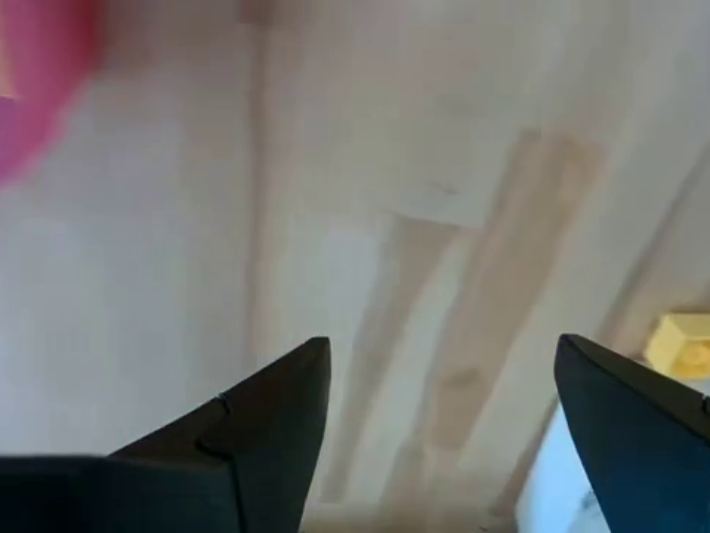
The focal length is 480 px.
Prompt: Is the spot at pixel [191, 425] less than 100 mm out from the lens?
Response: yes

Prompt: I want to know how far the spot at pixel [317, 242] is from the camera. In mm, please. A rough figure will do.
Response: 220 mm

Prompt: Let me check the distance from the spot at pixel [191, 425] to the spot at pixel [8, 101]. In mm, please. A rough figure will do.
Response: 130 mm

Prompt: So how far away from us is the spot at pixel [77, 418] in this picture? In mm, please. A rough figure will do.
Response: 284 mm

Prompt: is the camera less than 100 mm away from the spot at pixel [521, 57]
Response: no

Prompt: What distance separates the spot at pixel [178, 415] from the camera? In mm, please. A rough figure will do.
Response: 286 mm

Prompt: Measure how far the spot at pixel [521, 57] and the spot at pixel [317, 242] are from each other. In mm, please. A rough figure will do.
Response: 114 mm

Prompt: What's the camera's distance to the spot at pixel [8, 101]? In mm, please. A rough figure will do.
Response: 147 mm

